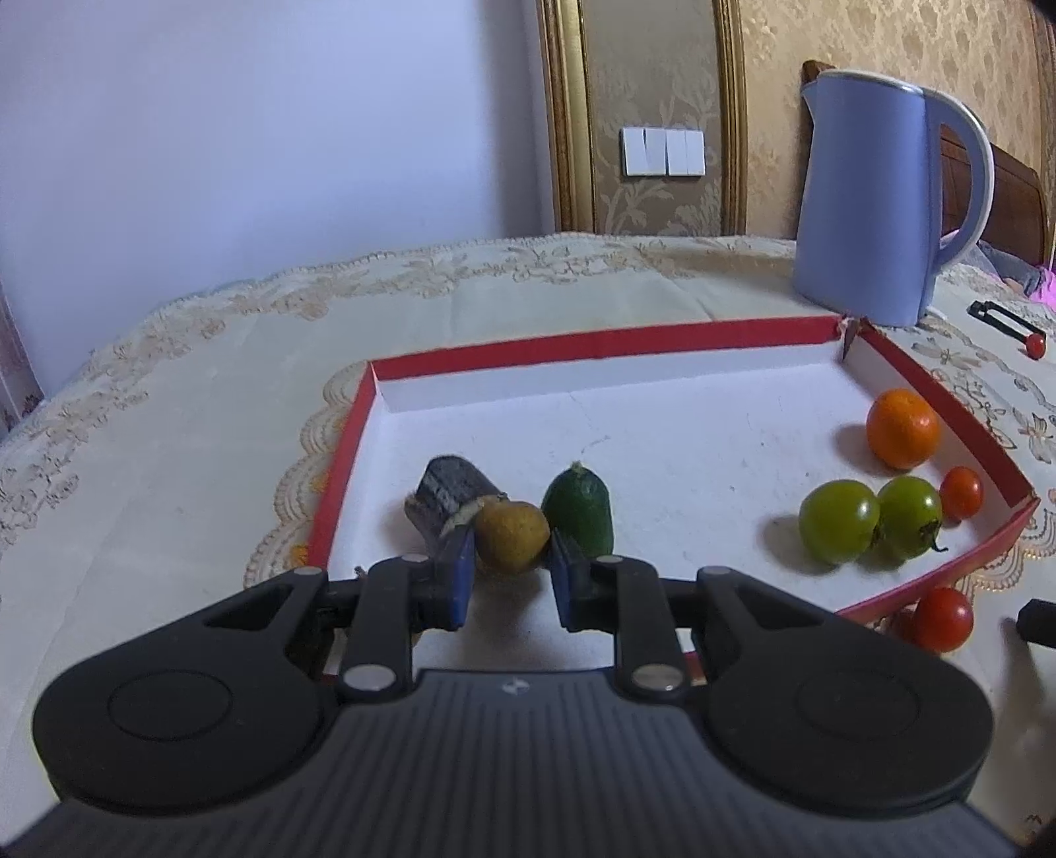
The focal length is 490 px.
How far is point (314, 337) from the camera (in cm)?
38.5
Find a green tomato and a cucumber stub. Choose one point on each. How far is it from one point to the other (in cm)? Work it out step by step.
Green tomato: pixel (841, 511), depth: about 15.0 cm
Cucumber stub: pixel (577, 507), depth: about 16.5 cm
Offset in the image plane: about 9.9 cm
Depth offset = 16.5 - 15.0 = 1.5 cm
Distance = sqrt(offset in the image plane^2 + depth offset^2) = sqrt(9.9^2 + 1.5^2) = 10.0 cm
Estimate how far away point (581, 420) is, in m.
0.25
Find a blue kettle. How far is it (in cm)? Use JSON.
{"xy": [870, 257], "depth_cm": 32.4}
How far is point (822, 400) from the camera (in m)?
0.25
